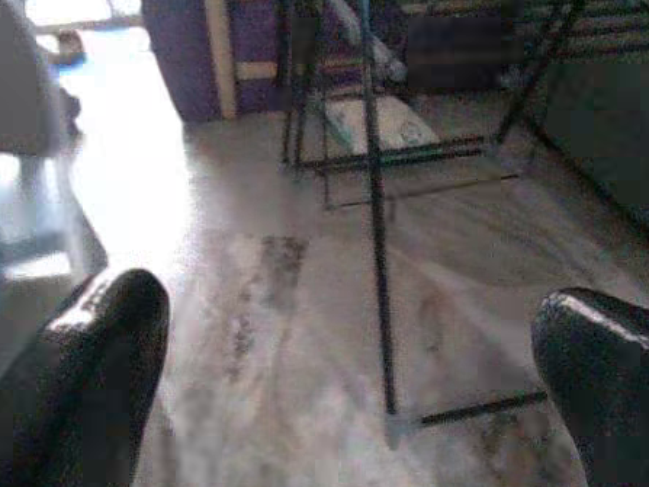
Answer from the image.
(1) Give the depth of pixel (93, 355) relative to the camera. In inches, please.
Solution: Roughly 2.7 in.
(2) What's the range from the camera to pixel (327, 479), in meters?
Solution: Roughly 0.856 m.
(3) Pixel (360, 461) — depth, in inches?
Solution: Roughly 34.6 in.
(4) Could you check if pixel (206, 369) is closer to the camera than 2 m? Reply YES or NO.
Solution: YES.
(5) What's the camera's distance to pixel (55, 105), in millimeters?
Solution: Roughly 530 mm.
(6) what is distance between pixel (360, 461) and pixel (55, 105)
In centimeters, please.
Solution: Roughly 64.3 cm.
